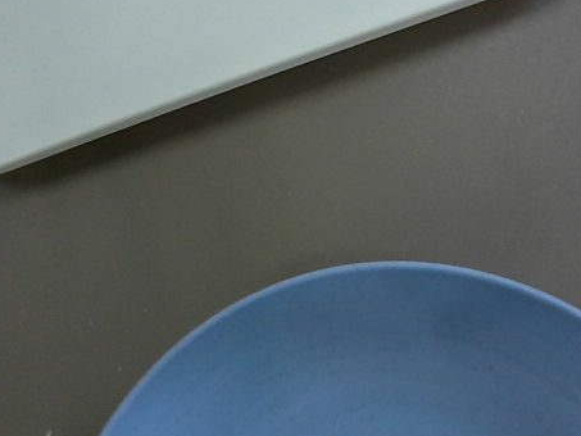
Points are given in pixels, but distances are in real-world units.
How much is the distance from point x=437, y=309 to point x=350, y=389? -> 4.3 cm
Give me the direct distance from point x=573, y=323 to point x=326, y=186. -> 10.6 cm
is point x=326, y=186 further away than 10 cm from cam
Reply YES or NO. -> YES
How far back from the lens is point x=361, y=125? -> 24.6 cm
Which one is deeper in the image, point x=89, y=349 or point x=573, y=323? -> point x=89, y=349
